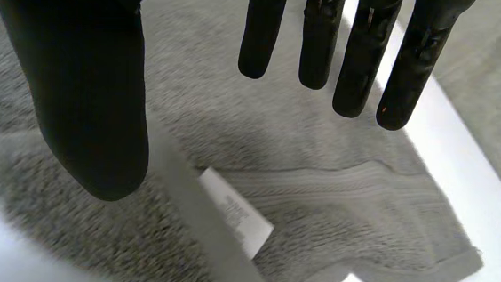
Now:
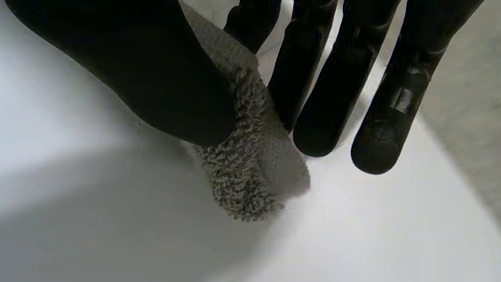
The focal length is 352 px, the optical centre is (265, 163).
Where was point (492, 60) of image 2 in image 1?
out of view
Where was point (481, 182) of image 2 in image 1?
out of view
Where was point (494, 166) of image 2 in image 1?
out of view
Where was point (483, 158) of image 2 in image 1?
out of view
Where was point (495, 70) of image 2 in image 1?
out of view
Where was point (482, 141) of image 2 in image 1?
out of view
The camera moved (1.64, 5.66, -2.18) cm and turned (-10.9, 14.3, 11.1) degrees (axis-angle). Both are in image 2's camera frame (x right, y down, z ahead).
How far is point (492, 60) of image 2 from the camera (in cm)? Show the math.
Same point in image 1: out of view, so can't triangulate
Depth by eye: about 55.7 cm
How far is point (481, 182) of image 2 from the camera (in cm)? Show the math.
Same point in image 1: out of view, so can't triangulate
Depth by eye: about 61.0 cm
